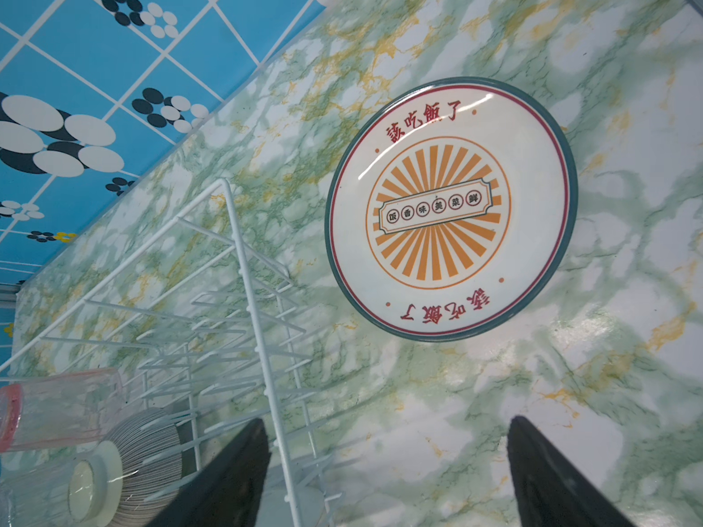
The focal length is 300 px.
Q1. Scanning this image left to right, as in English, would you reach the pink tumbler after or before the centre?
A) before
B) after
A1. A

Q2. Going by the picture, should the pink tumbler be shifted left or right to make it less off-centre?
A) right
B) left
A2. A

